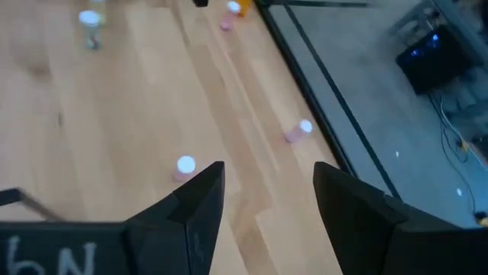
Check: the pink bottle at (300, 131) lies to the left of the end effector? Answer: no
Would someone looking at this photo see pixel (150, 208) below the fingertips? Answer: yes
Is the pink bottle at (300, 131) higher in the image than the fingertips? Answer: yes
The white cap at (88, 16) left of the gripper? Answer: yes
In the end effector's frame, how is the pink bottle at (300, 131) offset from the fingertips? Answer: 10.2 cm to the right, 10.4 cm down and 35.7 cm forward
